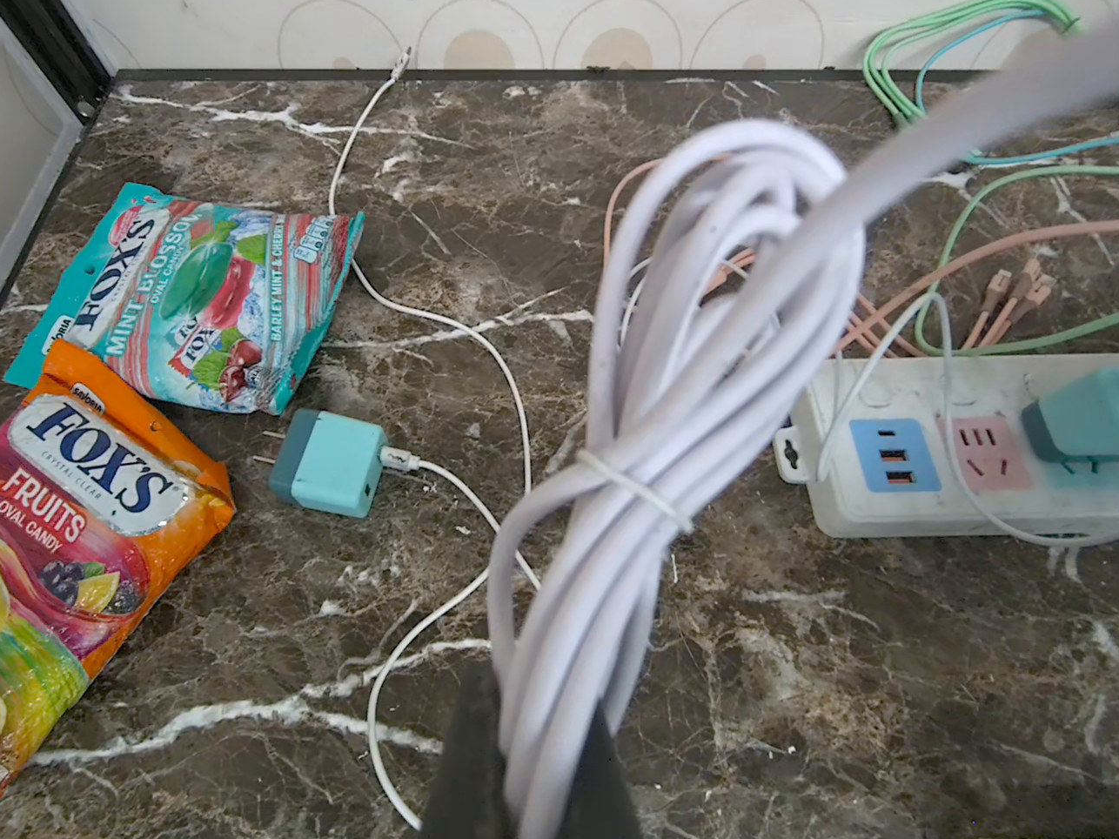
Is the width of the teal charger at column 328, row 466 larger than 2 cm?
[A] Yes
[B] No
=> [A] Yes
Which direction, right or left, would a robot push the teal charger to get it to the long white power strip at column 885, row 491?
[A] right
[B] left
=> [A] right
